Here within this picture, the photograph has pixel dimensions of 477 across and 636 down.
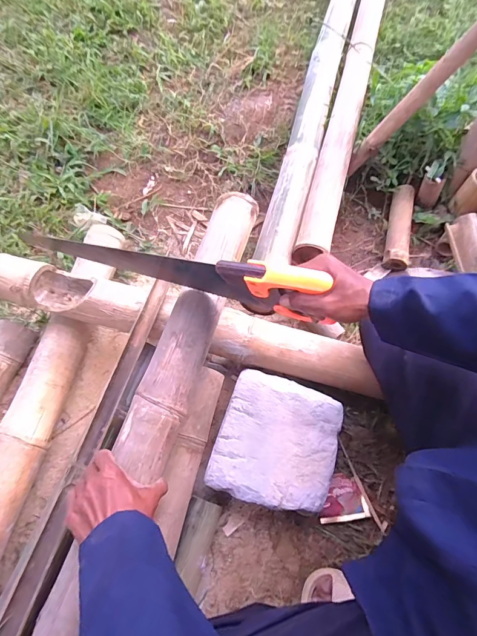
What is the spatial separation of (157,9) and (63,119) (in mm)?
542

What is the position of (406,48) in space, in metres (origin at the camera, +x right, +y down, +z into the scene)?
(0.470, -0.755, 1.005)

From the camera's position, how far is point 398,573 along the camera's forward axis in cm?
39.0

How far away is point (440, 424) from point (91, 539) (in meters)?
0.427

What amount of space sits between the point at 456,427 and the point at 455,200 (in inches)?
23.75

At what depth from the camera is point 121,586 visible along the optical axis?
0.316m

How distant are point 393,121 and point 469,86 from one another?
0.330m

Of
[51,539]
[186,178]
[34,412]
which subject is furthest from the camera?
[186,178]

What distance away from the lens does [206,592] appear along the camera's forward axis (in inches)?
22.53

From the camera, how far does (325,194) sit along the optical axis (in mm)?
759

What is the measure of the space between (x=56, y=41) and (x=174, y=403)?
1.268 meters

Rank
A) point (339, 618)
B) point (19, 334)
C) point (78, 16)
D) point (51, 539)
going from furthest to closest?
point (78, 16)
point (19, 334)
point (51, 539)
point (339, 618)

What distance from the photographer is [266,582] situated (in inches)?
22.92

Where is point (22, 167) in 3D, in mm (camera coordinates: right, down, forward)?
(-597, -415, 989)

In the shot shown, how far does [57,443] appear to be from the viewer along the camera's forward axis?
671 mm

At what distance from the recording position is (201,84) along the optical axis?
3.626ft

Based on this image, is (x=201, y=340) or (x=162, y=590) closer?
(x=162, y=590)

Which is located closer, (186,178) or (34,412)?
(34,412)

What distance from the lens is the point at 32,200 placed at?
0.935 m

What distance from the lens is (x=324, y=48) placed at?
0.969 meters

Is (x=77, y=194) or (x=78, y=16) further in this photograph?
(x=78, y=16)

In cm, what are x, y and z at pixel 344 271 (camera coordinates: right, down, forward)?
(12.5, -5.5, 42.1)

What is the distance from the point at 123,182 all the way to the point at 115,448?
0.765 metres
